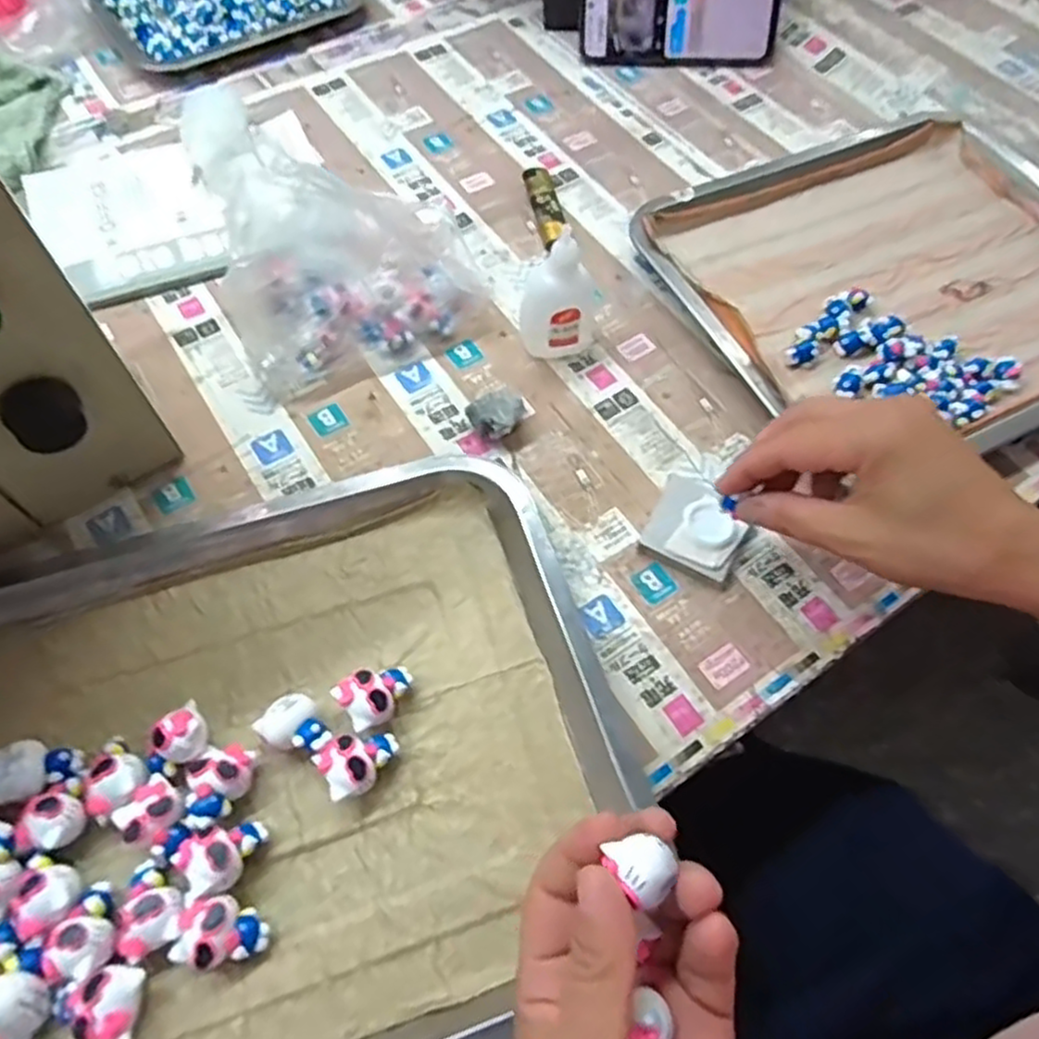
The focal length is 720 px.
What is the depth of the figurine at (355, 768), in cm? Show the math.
Endpoints: (323, 777), (396, 739)
Real size ≈ 3.7 cm
Size in the image = √((396 - 323)² + (777 - 739)²) = 82 px
Depth = focal length × real size / size in the image = 720 × 3.7 / 82 = 32.5 cm
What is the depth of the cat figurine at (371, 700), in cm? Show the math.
Endpoints: (345, 712), (408, 671)
Real size ≈ 3.5 cm
Size in the image = √((408 - 345)² + (712 - 671)²) = 75 px
Depth = focal length × real size / size in the image = 720 × 3.5 / 75 = 33.6 cm
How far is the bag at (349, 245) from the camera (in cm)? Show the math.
Endpoints: (201, 87), (304, 393)
Real size ≈ 19.1 cm
Size in the image = √((304 - 201)² + (393 - 87)²) = 323 px
Depth = focal length × real size / size in the image = 720 × 19.1 / 323 = 42.6 cm
